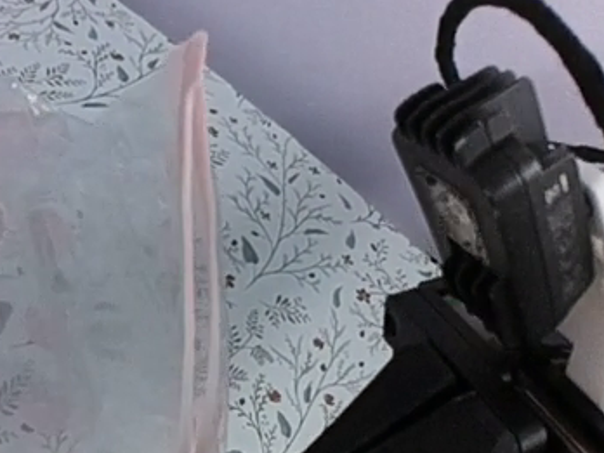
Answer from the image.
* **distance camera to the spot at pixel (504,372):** 15 centimetres
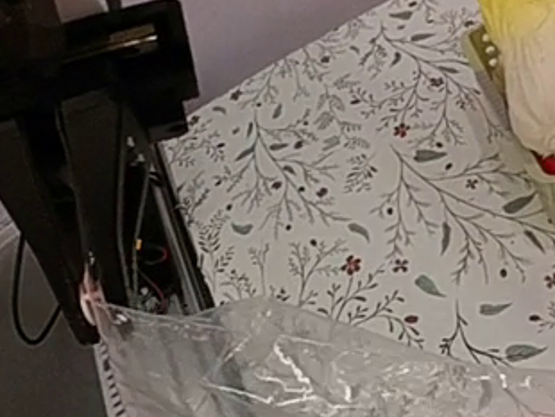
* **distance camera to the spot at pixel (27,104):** 18 centimetres
